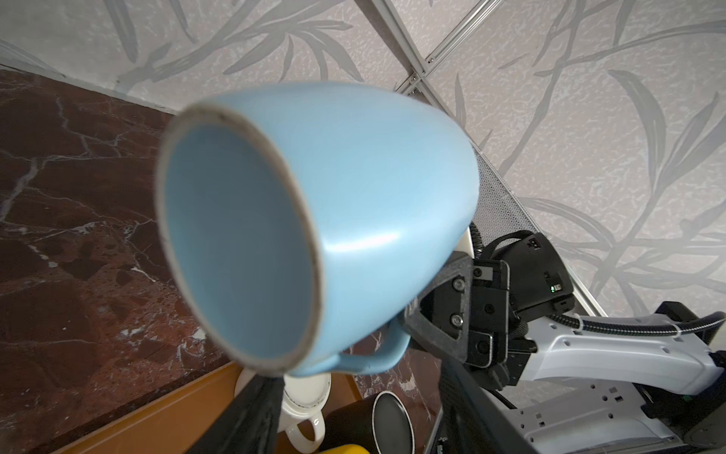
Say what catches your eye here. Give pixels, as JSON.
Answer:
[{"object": "blue mug", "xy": [373, 188]}]

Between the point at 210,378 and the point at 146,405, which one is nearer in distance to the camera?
the point at 146,405

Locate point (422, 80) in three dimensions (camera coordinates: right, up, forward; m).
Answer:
(0.184, 0.415, 0.774)

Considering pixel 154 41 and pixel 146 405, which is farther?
pixel 154 41

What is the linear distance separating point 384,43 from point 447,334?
2.271 ft

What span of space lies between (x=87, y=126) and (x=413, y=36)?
0.69 meters

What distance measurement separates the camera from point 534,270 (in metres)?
0.22

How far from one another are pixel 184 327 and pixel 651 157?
3.021 ft

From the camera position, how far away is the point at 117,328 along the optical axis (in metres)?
0.26

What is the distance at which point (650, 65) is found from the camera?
555 millimetres

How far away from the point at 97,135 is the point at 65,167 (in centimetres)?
6.9

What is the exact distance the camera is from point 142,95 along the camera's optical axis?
44.6 centimetres

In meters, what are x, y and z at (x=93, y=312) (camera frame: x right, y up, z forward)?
(-0.264, -0.079, 0.250)

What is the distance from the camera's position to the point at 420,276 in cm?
7.9

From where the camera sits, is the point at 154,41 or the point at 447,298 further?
the point at 154,41

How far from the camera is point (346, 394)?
0.41 m

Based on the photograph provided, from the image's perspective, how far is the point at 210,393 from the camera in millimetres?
281

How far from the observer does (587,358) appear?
0.880 feet
